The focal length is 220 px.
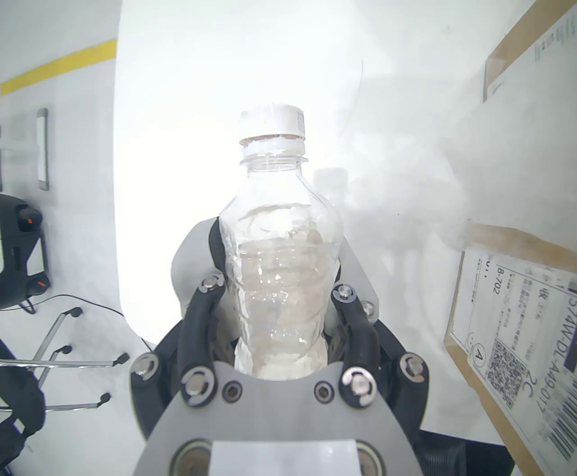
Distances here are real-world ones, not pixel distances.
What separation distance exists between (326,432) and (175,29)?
33.7cm

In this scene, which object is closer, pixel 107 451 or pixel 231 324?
pixel 231 324

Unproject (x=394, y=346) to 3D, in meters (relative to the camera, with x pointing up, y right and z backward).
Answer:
(-0.039, 0.042, -0.078)

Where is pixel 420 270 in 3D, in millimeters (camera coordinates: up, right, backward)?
(-25, 118, -178)

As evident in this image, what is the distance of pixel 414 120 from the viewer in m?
0.163

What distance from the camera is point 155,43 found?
219mm

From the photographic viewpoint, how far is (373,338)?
0.073m

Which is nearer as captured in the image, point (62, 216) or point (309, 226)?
point (309, 226)

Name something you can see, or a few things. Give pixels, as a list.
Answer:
- clear bottle (278, 233)

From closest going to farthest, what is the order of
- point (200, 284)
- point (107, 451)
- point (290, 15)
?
1. point (200, 284)
2. point (290, 15)
3. point (107, 451)

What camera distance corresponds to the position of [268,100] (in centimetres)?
19.4

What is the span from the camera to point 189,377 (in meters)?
0.059

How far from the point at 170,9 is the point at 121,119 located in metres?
0.131

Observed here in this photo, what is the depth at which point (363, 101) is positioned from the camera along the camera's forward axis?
0.172 m

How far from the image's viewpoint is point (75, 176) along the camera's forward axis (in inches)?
41.95

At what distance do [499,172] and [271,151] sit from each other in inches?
6.34

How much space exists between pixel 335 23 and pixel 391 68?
2.46 inches

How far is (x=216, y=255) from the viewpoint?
0.100 metres
